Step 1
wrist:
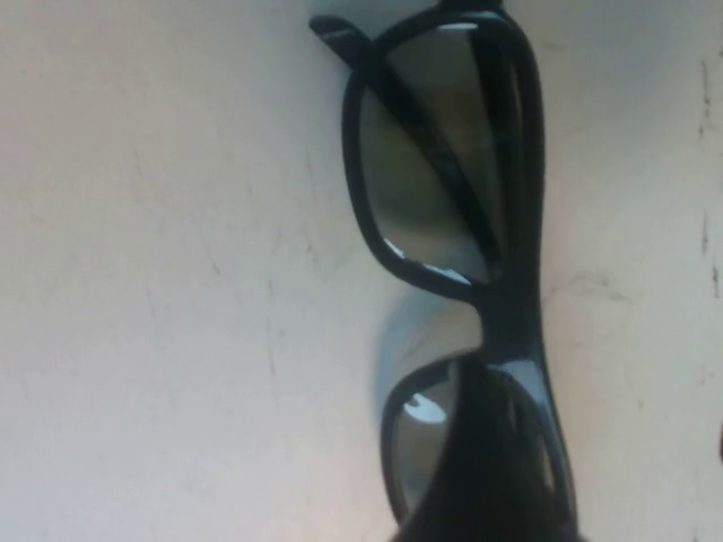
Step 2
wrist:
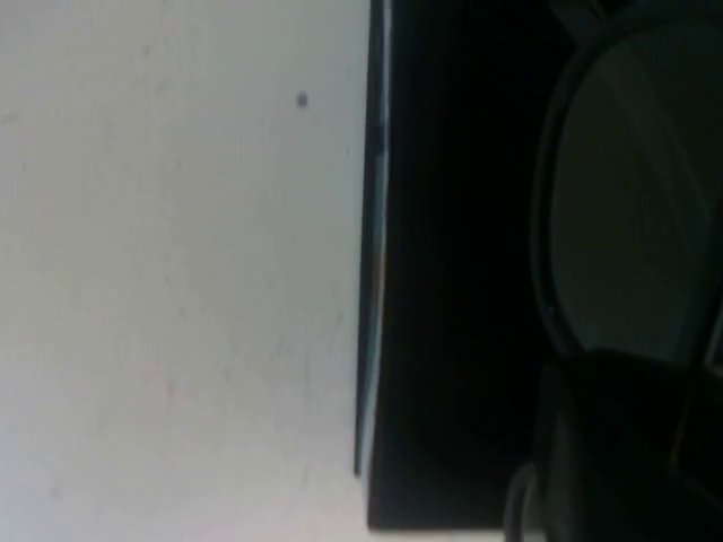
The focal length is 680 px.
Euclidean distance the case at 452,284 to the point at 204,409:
95mm
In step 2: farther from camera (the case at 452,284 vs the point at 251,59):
the point at 251,59
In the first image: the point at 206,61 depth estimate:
174mm
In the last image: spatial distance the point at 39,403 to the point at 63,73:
101mm
